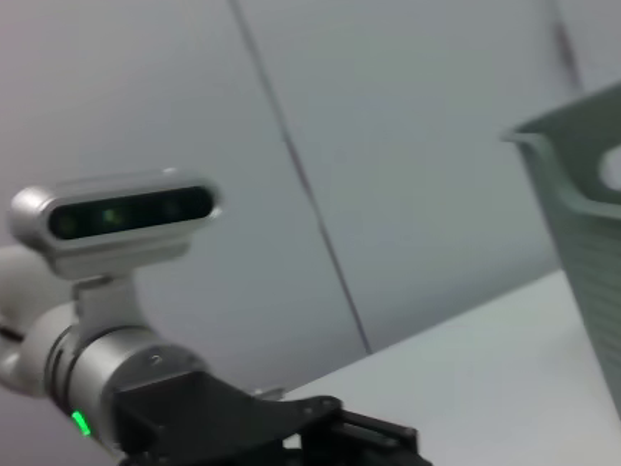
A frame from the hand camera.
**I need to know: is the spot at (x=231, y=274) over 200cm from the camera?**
Nope

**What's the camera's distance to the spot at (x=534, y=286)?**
83.6cm

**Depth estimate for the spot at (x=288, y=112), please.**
86.6cm

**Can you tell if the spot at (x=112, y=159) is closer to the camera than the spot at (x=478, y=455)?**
Nope

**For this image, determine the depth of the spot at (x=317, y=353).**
90.7cm

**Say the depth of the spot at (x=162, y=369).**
42.9cm

